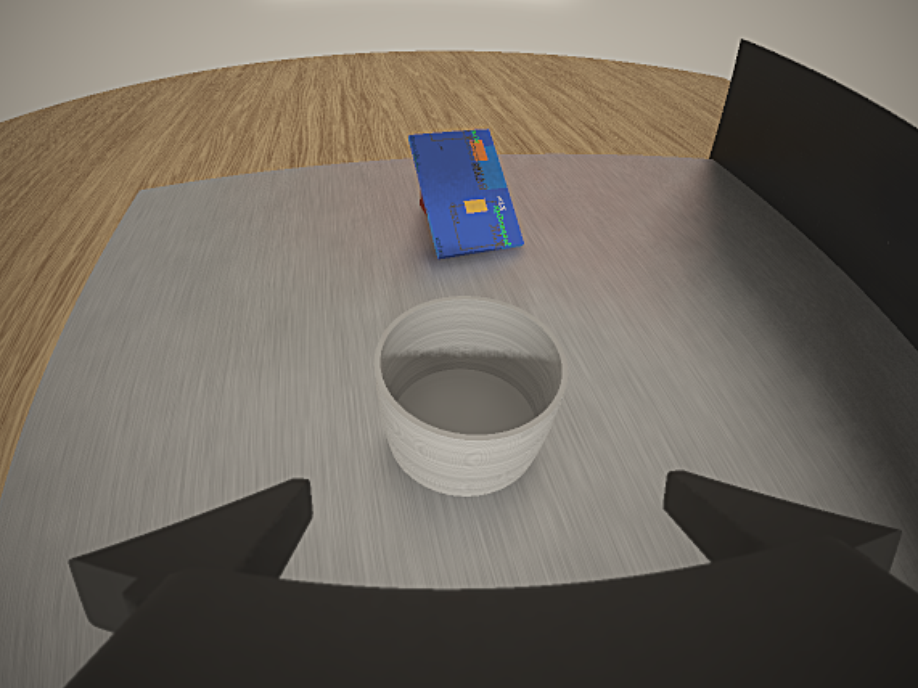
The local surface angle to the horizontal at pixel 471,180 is 37 degrees.
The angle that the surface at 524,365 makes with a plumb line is 4 degrees.
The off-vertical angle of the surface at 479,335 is 2 degrees.
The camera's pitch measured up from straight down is 45 degrees.
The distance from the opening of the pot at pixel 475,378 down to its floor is 8 centimetres.
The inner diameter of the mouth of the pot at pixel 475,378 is 12 centimetres.
